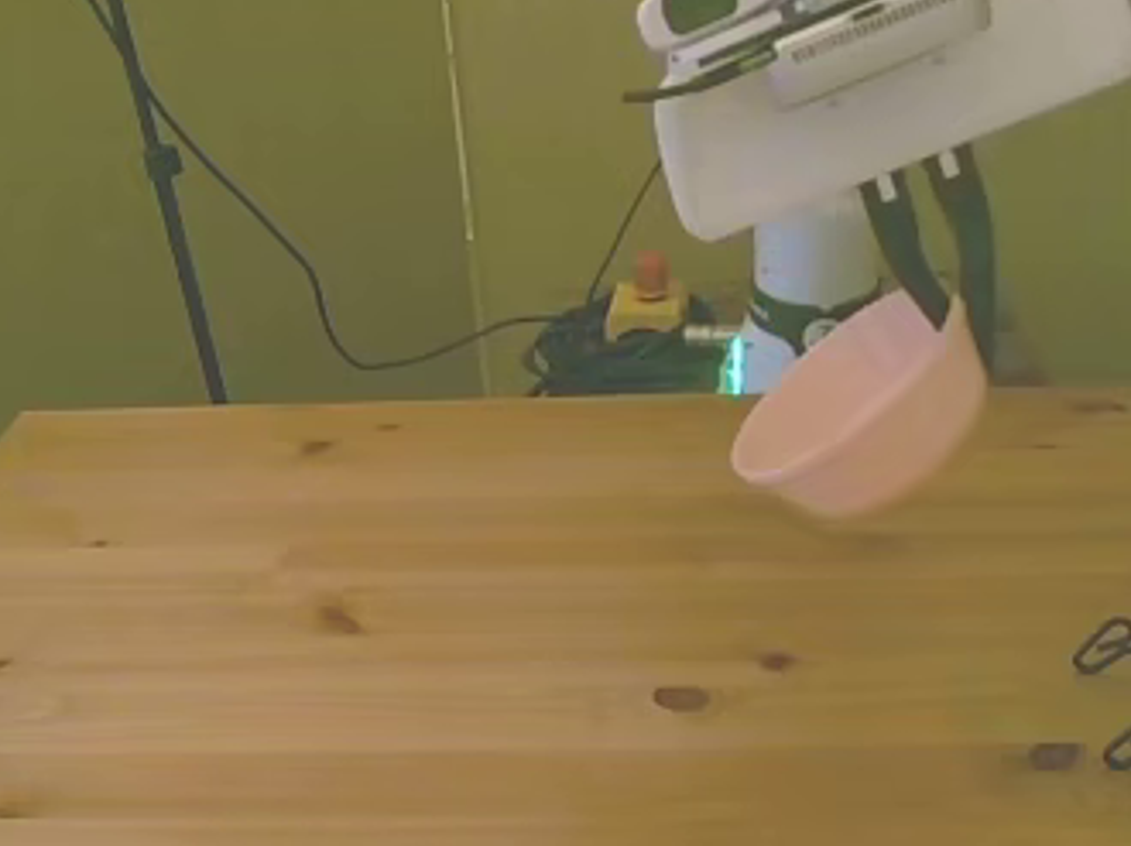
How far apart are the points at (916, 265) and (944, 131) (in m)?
0.06
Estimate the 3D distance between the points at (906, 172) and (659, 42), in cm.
11.7
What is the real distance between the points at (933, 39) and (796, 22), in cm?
5.6
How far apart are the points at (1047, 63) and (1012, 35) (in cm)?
1.8
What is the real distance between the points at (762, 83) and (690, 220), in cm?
6.4
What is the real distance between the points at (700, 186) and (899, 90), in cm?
9.0
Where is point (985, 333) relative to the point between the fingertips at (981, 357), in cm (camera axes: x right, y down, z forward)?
-0.2, -0.9, -1.4
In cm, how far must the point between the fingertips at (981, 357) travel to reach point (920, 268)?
5.2
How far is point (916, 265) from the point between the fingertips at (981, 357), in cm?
5.4
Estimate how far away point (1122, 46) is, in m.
0.54
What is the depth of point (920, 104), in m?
0.56
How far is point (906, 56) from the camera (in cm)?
55.5
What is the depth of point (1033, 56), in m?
0.55
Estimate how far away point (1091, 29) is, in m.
0.54
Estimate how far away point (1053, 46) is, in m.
0.54
